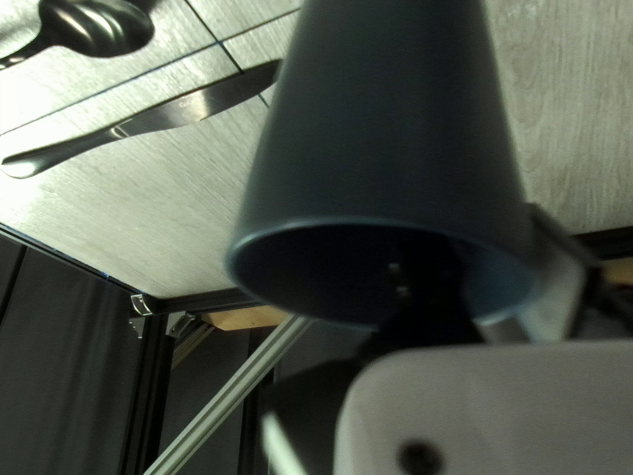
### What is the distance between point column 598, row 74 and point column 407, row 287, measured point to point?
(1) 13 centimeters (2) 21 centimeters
(2) 21 centimeters

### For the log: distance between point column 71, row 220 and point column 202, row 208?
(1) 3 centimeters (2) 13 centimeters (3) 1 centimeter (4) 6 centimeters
(2) 13 centimeters

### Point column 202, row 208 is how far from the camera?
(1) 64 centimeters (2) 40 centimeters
(2) 40 centimeters

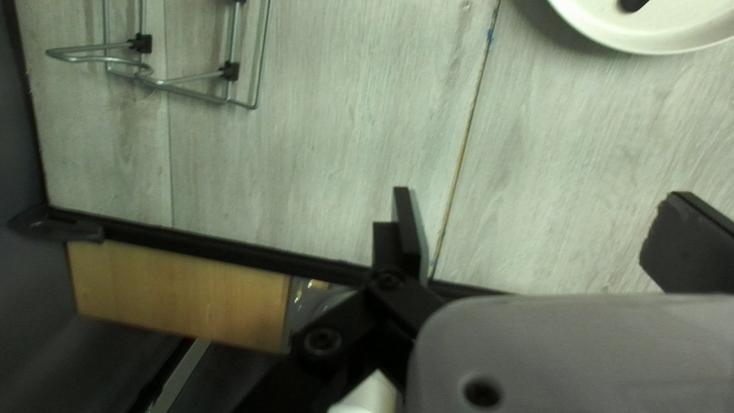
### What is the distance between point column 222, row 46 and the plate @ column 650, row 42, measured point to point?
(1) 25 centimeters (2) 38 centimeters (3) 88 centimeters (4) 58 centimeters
(2) 38 centimeters

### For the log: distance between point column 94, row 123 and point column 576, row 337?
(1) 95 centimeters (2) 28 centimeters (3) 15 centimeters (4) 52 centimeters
(4) 52 centimeters

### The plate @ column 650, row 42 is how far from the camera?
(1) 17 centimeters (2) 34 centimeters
(2) 34 centimeters

